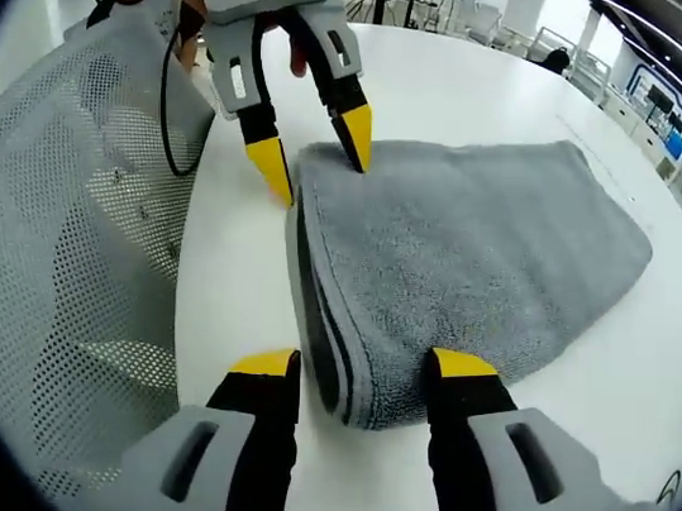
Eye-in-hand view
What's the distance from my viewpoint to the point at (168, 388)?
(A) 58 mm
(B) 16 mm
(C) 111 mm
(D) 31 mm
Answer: C
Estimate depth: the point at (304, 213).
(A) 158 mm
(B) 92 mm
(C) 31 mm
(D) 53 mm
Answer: A
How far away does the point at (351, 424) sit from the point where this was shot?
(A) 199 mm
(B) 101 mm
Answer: B
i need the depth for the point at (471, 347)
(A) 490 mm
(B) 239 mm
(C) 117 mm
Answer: C
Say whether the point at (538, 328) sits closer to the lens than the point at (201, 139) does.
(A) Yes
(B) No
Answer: A
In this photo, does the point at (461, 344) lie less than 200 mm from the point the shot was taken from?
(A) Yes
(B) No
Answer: A
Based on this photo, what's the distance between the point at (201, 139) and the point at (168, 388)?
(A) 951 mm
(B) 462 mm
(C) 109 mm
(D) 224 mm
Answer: D
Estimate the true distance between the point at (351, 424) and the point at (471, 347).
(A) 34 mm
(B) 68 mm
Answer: B
